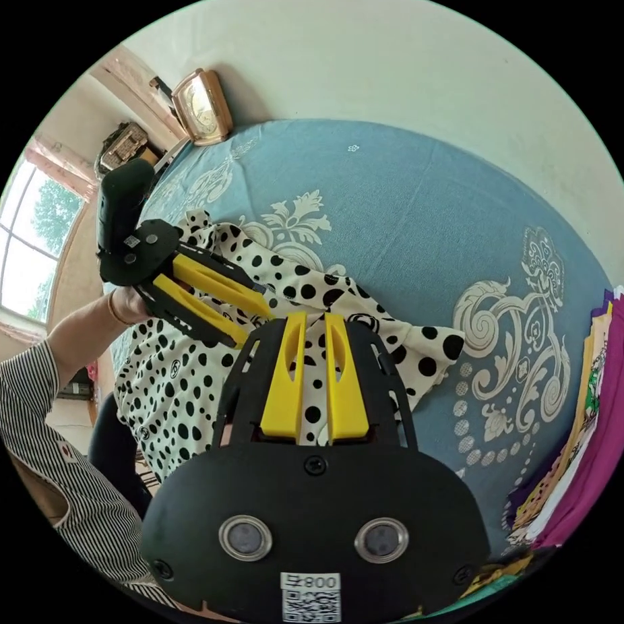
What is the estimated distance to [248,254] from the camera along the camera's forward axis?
280 mm

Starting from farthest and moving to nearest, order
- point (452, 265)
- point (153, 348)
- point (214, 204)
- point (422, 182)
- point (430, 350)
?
1. point (214, 204)
2. point (153, 348)
3. point (422, 182)
4. point (452, 265)
5. point (430, 350)

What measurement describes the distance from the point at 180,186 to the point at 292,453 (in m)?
0.86

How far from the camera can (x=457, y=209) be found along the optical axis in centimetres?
19.9

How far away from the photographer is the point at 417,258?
207mm

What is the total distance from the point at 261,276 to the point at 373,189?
220 mm

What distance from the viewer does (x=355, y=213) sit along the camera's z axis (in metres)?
0.25

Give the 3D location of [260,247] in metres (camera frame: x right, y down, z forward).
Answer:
(-0.080, -0.100, 0.279)

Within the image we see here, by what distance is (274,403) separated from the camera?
0.07 metres

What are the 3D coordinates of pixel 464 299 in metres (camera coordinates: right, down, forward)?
(0.179, -0.016, 0.178)

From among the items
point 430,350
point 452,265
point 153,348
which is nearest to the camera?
point 430,350

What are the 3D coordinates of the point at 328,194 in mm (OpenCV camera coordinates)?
(26, -191, 272)

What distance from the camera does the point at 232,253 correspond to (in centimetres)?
30.3

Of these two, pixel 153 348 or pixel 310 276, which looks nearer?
pixel 310 276

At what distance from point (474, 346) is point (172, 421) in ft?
1.59

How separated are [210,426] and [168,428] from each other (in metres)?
0.14

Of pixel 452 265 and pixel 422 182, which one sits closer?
pixel 452 265

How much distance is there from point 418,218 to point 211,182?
0.54 m

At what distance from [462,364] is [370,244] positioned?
0.18 metres

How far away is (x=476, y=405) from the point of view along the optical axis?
14.5 cm

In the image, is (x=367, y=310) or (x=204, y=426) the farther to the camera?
(x=204, y=426)

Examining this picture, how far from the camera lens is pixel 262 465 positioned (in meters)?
0.04

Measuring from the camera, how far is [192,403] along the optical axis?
0.25 m
